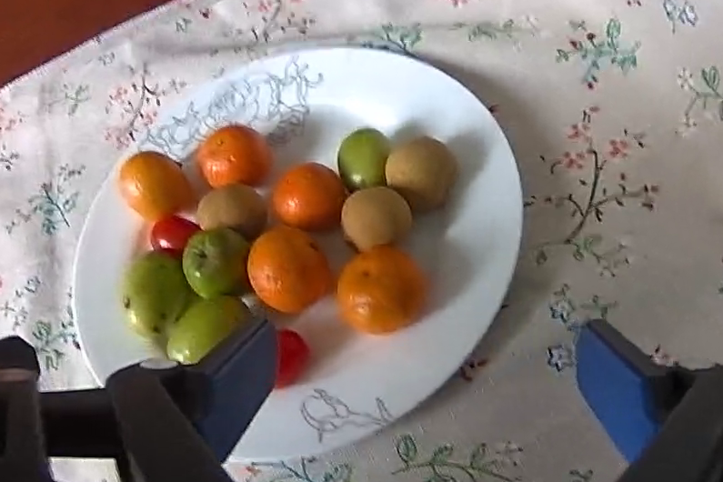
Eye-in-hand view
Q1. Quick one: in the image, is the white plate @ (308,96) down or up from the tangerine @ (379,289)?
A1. Up

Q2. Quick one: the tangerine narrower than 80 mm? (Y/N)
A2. Y

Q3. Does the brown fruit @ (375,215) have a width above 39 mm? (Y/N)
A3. N

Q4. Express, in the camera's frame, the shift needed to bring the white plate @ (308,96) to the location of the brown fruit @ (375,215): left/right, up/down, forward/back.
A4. Right by 38 mm; down by 53 mm; back by 73 mm

